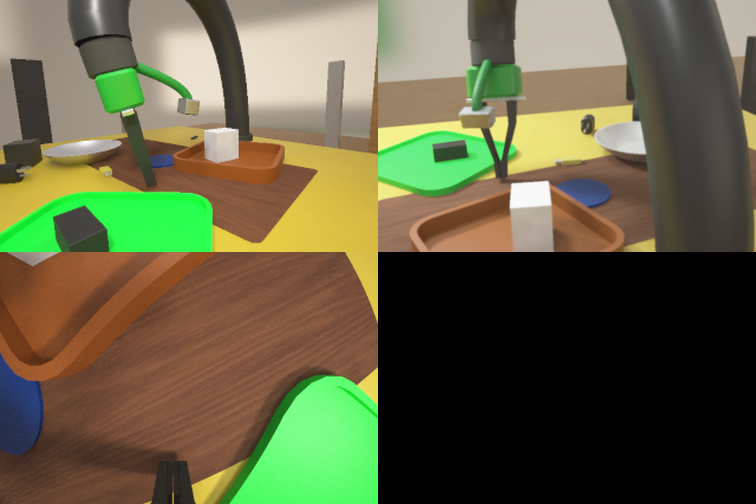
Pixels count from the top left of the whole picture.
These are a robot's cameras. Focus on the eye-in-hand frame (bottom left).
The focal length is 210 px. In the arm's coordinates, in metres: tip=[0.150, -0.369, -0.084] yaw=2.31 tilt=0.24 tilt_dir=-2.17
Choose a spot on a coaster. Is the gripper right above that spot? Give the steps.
Coaster: pixel (7, 404)
Spot straight below the gripper: (173, 466)
Gap right in the picture ≈ -0.121 m
Gap up in the picture ≈ 0.036 m
Picture right, in the arm's axes = (cos(yaw), sin(yaw)) = (cos(2.31), sin(2.31)) = (-0.674, 0.739)
Picture up, in the arm's axes = (-sin(yaw), cos(yaw)) = (-0.739, -0.674)
Move = gap right × picture right + gap up × picture up = -0.121 × (-0.674, 0.739) + 0.036 × (-0.739, -0.674) = (0.055, -0.114) m
Goal = tip + move = (0.150, -0.369) + (0.055, -0.114) = (0.205, -0.483) m
Length of the move = √(0.055² + (-0.114)²) = 0.127 m
Lined up (within 0.02 m)? 0.127 ≥ 0.02, so no
